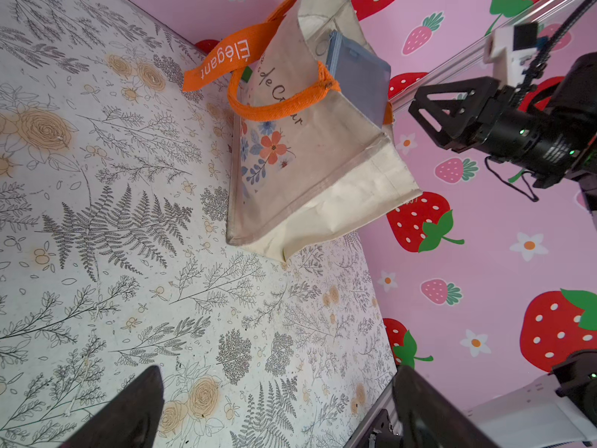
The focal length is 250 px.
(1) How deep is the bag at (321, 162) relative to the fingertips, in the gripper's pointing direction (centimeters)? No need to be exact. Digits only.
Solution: 24
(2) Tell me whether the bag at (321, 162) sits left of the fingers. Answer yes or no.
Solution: No
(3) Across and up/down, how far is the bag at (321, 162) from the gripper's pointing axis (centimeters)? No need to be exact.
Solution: 5 right; 2 up
